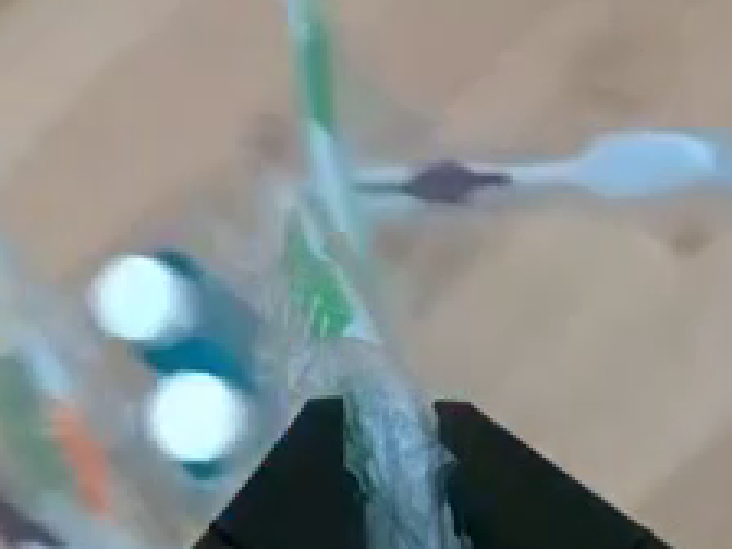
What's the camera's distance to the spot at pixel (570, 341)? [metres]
0.356m.

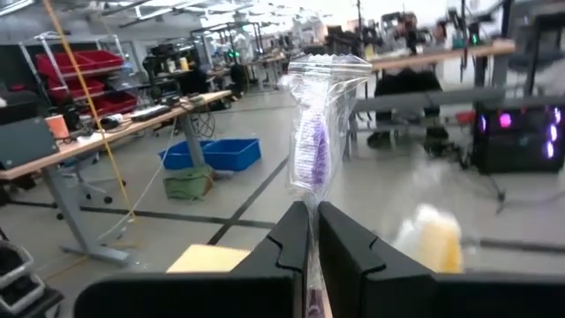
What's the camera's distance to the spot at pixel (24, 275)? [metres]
1.357m.

